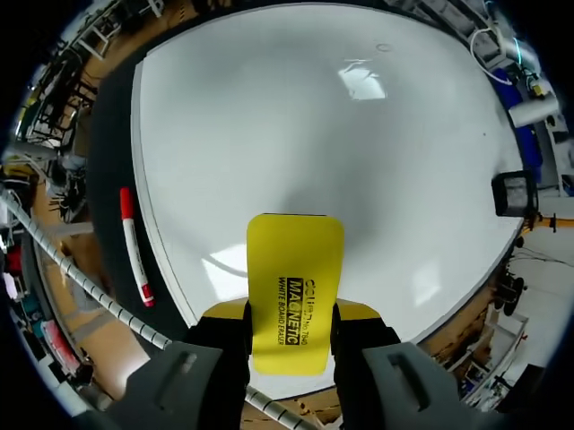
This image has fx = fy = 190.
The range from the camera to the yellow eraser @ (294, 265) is 8.7 centimeters.
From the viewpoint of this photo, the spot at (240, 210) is 16.9 centimeters away.
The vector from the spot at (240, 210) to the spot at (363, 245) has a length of 12.3 centimeters.
